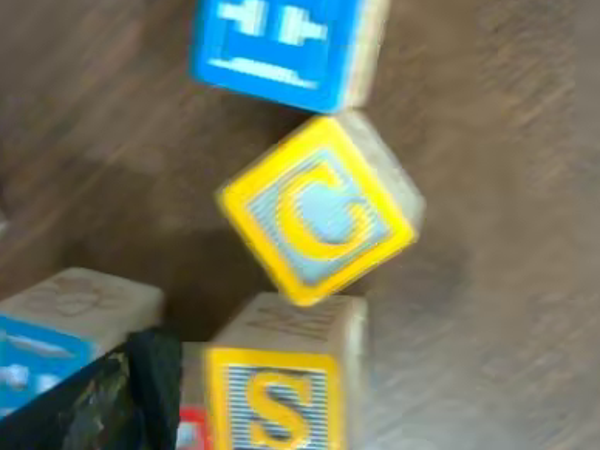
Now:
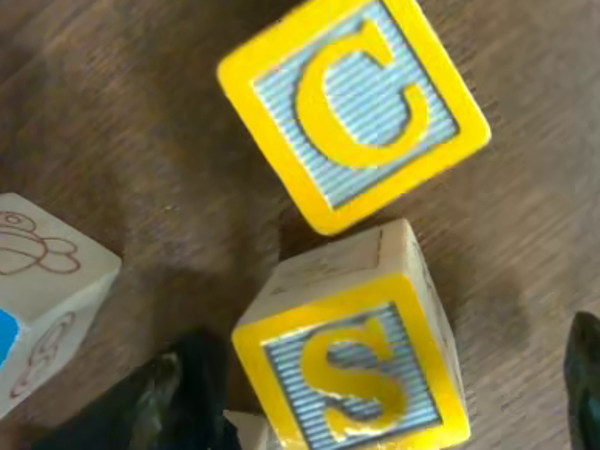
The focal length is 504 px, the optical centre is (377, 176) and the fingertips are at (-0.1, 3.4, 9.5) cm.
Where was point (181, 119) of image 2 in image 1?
[206, 208]
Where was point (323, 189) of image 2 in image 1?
[297, 276]
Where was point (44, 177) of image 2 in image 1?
[108, 253]
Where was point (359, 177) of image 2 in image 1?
[322, 267]
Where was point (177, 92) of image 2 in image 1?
[201, 186]
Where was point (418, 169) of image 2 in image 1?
[363, 261]
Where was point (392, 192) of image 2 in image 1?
[344, 278]
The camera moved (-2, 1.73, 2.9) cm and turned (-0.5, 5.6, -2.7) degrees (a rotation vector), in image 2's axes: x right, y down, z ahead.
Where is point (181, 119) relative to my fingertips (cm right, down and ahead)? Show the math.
In image 1: (206, 208)
Lens distortion: small
With the camera's turn undone = (206, 208) rotated by (0.5, -5.6, 2.7) degrees = (148, 195)
Disparity in y = 195 - 119 = 76 px
Pixels from centre = 195 - 176 = 19 px
Depth = (focal length * move down - pixels from centre * move ahead) / disparity = (504 * 1.73 - 19 * 2.9) / 76 = (871.92 - 55.1) / 76 = 816.82 / 76 = 10.7 cm
Right of the camera = (x - centre x) * depth / focal length = (181 - 377) * 10.7 / 504 = -4.2 cm
Down from the camera = (y - centre y) * depth / focal length = (119 - 176) * 10.7 / 504 = -1.2 cm
From the fingertips = (right, down, depth) - fingertips = (-4.2, -1.2, 10.7) - (-0.1, 3.4, 9.5) = (-4.1, -4.6, 1.2) cm
Between the fingers? no
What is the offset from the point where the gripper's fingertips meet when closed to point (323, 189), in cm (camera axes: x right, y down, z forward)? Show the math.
In image 1: (297, 276)
Lens distortion: small
With the camera's turn undone = (297, 276) rotated by (0.5, -5.6, 2.7) degrees = (241, 268)
Disparity in x = 241 - 323 = -82 px
Pixels from centre = 241 - 377 = -136 px
Depth = (focal length * move right - pixels from centre * move ahead) / disparity = (504 * (-2) - (-136) * 2.9) / (-82) = (-1008 - (-394.4)) / (-82) = -613.6 / (-82) = 7.5 cm
Right of the camera = (x - centre x) * depth / focal length = (323 - 377) * 7.5 / 504 = -0.8 cm
Down from the camera = (y - centre y) * depth / focal length = (189 - 176) * 7.5 / 504 = 0.2 cm
From the fingertips = (right, down, depth) - fingertips = (-0.8, 0.2, 7.5) - (-0.1, 3.4, 9.5) = (-0.7, -3.2, -2.0) cm
Between the fingers? no
